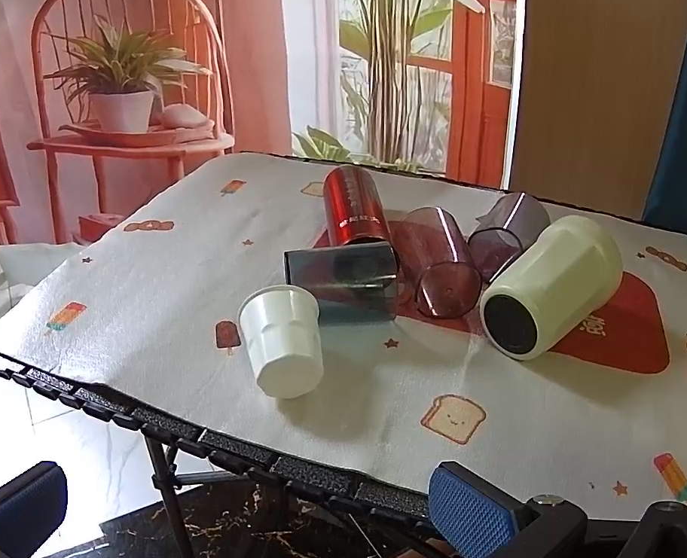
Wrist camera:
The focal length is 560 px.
Of the purple cup seen at (507, 233) and the pale green cup seen at (552, 287), the one with the larger depth is the purple cup.
From where the picture was taken, the spot at pixel (346, 472) is about 35.0 cm away.
Relative to the camera, the spot at pixel (654, 56) sits at a depth of 62.6 cm.
The spot at pixel (67, 24) lies at roughly 86.8 cm from the camera.
The range from the camera to the spot at pixel (565, 492) is 33.8 cm.
From the viewpoint of this photo, the spot at pixel (585, 69) is 73.0 cm away.
The photo places the spot at pixel (211, 306) at a depth of 49.3 cm.
